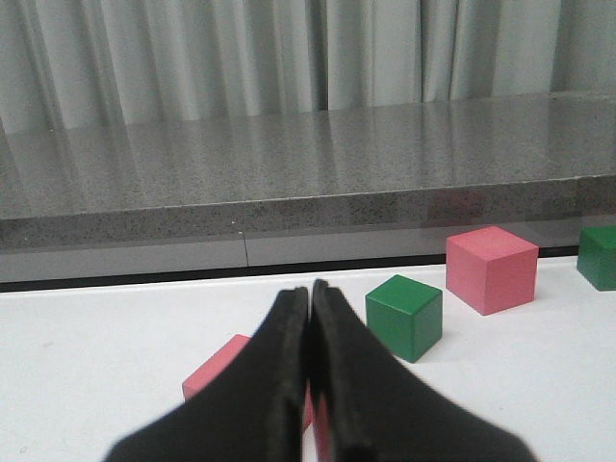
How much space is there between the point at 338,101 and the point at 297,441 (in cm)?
110.2

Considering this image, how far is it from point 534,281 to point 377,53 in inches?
29.98

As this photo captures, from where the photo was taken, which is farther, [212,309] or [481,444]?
[212,309]

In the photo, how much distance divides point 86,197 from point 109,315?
164 mm

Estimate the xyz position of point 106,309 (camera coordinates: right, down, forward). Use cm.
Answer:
(-22.6, 11.2, 53.2)

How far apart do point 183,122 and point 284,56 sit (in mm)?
290

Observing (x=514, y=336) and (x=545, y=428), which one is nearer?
(x=545, y=428)

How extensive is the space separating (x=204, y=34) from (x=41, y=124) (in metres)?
0.464

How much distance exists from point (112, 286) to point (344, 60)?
0.761 m

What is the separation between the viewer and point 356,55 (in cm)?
112.0

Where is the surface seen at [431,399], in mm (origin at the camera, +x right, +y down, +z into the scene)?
(18, 28, 71)

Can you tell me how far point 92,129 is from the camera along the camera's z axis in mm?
1140

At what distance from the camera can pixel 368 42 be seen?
1.101m

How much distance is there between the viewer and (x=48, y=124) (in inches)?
46.56

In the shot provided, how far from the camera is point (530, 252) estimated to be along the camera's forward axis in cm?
45.1

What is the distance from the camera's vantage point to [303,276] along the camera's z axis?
1.846 ft

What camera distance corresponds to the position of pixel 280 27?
1110 millimetres

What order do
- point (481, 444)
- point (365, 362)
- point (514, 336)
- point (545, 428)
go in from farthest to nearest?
point (514, 336) > point (545, 428) > point (365, 362) > point (481, 444)

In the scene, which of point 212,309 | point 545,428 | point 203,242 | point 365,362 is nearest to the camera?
point 365,362

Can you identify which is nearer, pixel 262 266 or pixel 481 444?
pixel 481 444

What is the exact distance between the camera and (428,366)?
0.401m

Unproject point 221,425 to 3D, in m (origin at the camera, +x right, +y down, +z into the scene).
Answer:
(-0.012, 0.029, 0.064)

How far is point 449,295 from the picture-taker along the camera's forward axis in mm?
496
